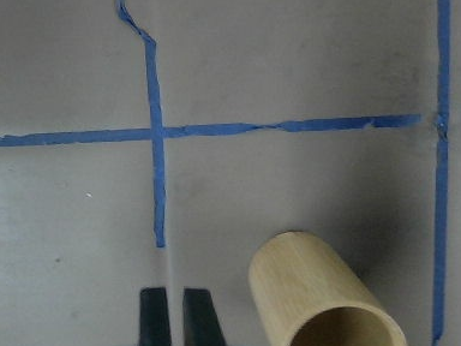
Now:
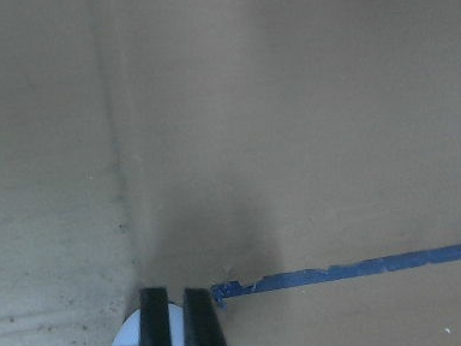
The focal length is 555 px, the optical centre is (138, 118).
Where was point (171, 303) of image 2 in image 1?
out of view
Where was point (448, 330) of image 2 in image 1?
[88, 195]
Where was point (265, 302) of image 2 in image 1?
out of view
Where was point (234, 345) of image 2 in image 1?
out of view
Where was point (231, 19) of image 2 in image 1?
out of view
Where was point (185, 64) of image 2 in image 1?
out of view
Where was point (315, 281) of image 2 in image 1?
out of view
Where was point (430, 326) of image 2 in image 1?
[76, 190]
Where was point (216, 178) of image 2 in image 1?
out of view
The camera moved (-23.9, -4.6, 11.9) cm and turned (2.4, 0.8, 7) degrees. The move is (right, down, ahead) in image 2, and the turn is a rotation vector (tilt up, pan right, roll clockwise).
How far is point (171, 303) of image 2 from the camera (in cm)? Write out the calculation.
Same point in image 1: out of view, so can't triangulate
Estimated depth: about 35.5 cm
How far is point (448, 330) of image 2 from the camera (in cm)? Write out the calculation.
Same point in image 1: (88, 195)
Lens distortion: small
Corrected for the turn = (88, 195) rotated by (-2.4, -0.8, -7) degrees = (91, 225)
Parallax in x = 91 - 448 = -357 px
Pixels from centre = 91 - 138 = -47 px
Depth = (focal length * move right - pixels from centre * move ahead) / parallax = (555 * (-23.9) - (-47) * 11.9) / (-357) = (-13264.5 - (-559.3)) / (-357) = -12705.2 / (-357) = 35.6 cm
